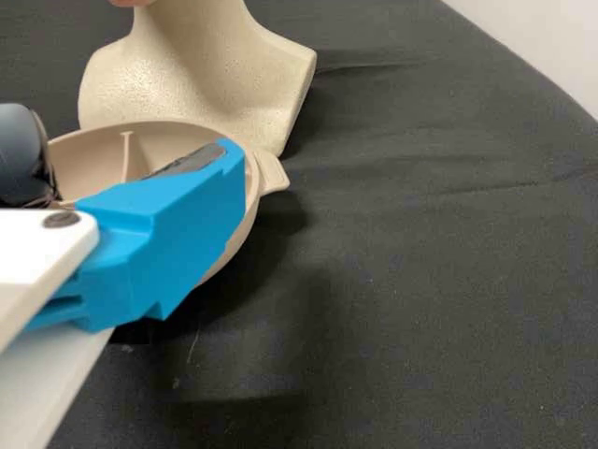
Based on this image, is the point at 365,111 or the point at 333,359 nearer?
the point at 333,359

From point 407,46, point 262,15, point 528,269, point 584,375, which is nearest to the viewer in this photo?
point 584,375

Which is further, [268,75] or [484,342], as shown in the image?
[268,75]

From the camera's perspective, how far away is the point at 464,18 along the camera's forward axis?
2.088 ft

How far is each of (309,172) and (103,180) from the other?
16.5 cm

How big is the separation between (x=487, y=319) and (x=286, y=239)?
0.452 feet

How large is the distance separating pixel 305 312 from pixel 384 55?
16.41 inches

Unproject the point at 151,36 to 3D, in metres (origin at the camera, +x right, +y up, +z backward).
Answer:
(-0.129, 0.153, -0.341)

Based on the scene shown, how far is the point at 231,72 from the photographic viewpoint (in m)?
0.347

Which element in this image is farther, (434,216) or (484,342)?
(434,216)

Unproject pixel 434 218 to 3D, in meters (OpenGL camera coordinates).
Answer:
(0.096, 0.000, -0.299)

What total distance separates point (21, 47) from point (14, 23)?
14.1 centimetres

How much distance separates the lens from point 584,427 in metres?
0.191

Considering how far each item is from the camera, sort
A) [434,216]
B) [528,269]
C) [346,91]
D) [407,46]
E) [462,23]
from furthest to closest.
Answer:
[462,23] → [407,46] → [346,91] → [434,216] → [528,269]

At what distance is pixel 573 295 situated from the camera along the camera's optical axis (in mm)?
246

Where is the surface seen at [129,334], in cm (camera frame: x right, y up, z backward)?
(-10.4, -6.8, -23.9)

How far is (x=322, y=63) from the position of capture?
52.6cm

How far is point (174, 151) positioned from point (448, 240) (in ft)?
0.727

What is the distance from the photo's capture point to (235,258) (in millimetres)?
278

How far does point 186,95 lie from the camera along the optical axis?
0.351 meters

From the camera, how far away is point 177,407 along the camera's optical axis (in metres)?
0.206

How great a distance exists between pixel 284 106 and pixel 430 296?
20.3cm

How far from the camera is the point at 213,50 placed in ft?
1.123
